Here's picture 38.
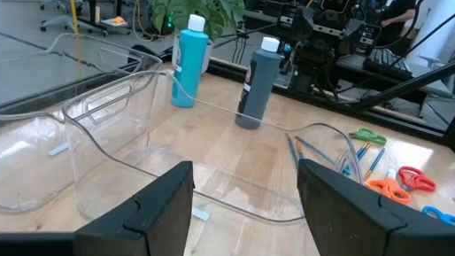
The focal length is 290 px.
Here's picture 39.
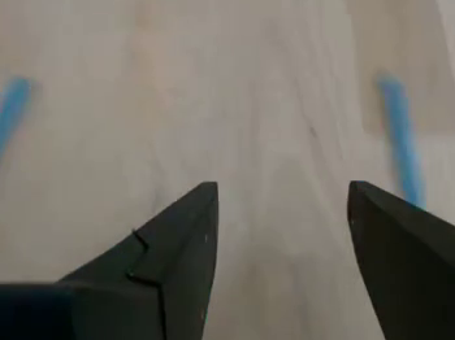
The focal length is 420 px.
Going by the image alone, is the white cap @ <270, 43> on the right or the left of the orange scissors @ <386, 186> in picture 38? Left.
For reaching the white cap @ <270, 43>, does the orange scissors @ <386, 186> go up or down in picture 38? Up.
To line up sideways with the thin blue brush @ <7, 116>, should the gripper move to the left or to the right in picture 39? Left.
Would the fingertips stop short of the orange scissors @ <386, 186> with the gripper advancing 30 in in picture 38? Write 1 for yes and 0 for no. 0
